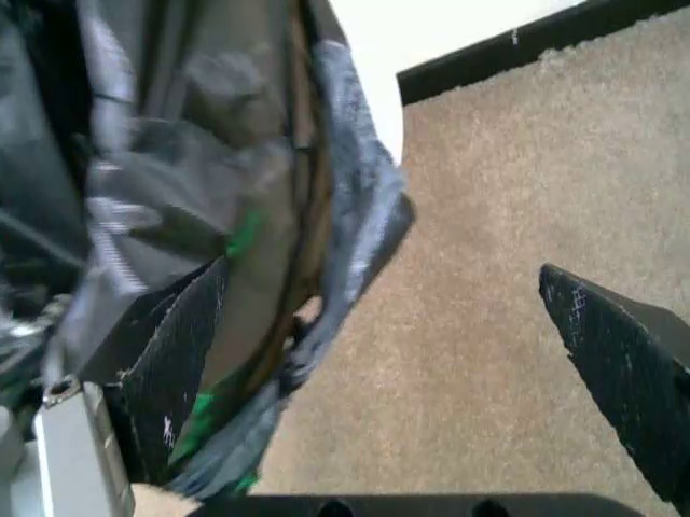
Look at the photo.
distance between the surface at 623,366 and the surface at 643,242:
0.421 m
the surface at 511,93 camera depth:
0.526 m
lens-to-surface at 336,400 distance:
0.486 m
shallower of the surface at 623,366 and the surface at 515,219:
the surface at 623,366
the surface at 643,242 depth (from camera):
0.398 m
